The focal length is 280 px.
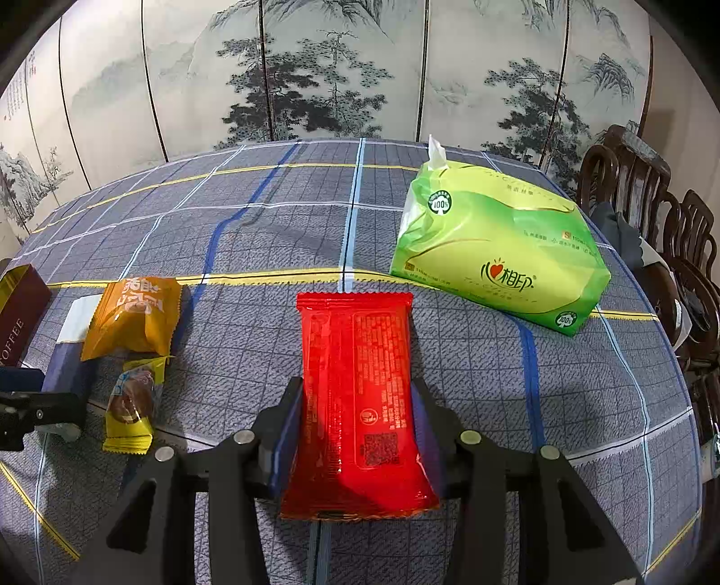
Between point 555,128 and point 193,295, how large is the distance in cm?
116.5

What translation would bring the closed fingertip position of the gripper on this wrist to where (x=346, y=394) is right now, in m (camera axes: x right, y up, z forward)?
(-0.004, 0.003, -0.022)

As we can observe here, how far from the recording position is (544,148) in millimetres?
713

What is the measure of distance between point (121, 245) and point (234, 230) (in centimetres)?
15.3

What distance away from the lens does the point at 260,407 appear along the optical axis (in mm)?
119

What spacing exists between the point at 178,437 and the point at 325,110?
0.92 m

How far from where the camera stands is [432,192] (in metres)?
0.15

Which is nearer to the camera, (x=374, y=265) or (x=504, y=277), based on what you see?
(x=504, y=277)

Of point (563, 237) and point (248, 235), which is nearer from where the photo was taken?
point (563, 237)

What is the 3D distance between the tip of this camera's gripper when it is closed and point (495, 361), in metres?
0.07

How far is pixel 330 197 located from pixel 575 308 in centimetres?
22.3

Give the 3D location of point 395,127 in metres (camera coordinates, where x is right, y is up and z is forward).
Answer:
(0.136, 0.617, 0.772)

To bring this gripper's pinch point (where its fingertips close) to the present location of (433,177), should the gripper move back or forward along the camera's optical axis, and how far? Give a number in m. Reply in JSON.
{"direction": "forward", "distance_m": 0.020}

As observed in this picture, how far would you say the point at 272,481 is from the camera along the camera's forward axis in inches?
2.37

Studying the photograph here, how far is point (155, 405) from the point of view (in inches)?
4.39

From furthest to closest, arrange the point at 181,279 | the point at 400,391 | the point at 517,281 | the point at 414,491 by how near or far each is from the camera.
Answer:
the point at 181,279 → the point at 517,281 → the point at 400,391 → the point at 414,491

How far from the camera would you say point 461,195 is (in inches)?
5.44

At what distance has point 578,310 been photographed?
0.12 metres

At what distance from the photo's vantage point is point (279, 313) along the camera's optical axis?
155 mm

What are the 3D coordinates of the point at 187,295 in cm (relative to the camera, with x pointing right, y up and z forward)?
(-11.6, 1.1, 16.7)

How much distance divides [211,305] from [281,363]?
68 millimetres

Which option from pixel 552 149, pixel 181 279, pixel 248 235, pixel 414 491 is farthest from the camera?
pixel 552 149

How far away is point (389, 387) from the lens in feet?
0.36

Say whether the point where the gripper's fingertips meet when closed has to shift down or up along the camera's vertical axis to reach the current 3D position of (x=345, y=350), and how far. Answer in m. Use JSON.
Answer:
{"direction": "up", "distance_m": 0.019}

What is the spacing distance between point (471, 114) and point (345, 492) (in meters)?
1.03

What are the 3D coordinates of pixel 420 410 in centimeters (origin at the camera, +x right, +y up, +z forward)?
(2.4, -3.5, 9.2)

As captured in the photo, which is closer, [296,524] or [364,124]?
[296,524]
